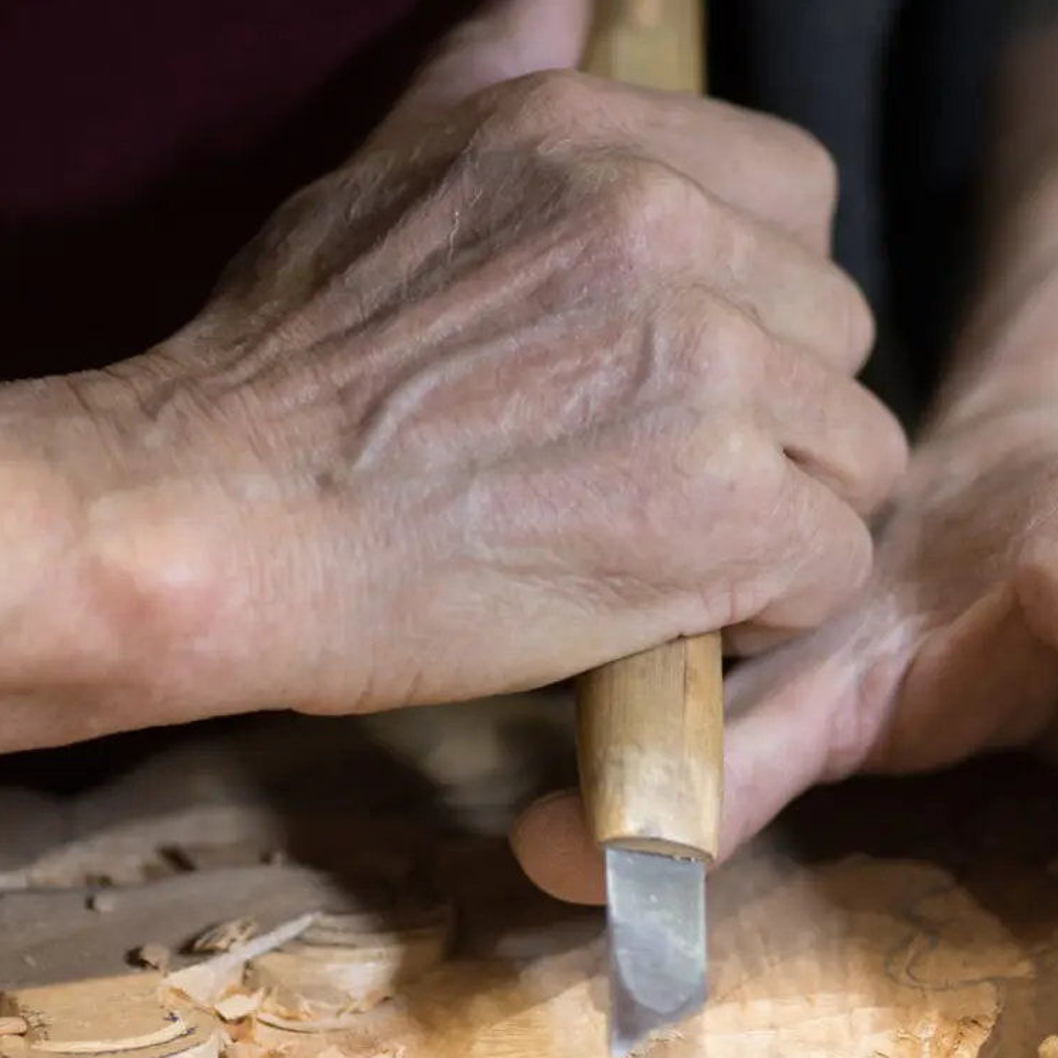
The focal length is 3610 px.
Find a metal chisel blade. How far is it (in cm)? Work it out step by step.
Location: (653, 941)
Opposite edges: (649, 1036), (653, 853)
Size in pixels = sqrt((653 - 649)**2 + (1036 - 853)**2) = 183 px
Physical size ~ 2.4 cm
Distance = focal length * physical size / size in pixels = 3610 * 2.4 / 183 = 47.3 cm
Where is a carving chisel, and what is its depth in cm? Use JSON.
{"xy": [664, 681], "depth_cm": 49.7}
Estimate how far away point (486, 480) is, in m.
0.486
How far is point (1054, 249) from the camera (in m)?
0.616
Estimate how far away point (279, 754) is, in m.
0.561
